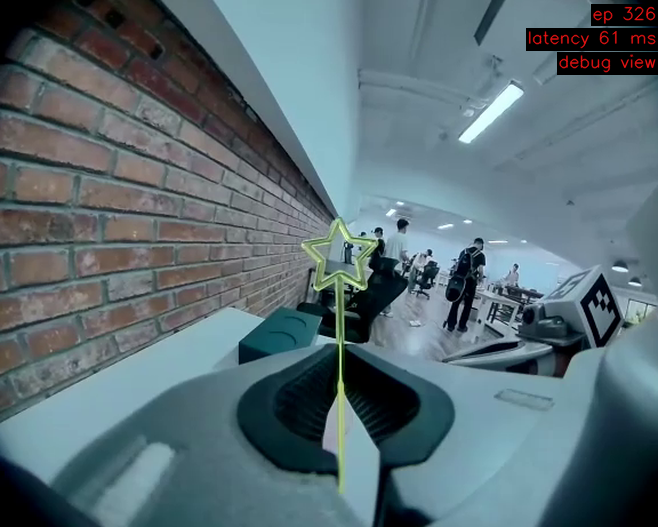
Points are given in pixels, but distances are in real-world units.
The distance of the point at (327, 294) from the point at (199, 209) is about 136 cm.
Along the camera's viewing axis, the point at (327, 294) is 164 cm out.
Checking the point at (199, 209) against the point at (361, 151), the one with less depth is the point at (199, 209).
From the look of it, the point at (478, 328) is 271 cm from the camera.
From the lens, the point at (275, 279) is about 102 cm away.
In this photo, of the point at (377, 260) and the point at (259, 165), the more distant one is the point at (377, 260).
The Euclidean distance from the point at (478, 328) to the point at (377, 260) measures 313 cm.
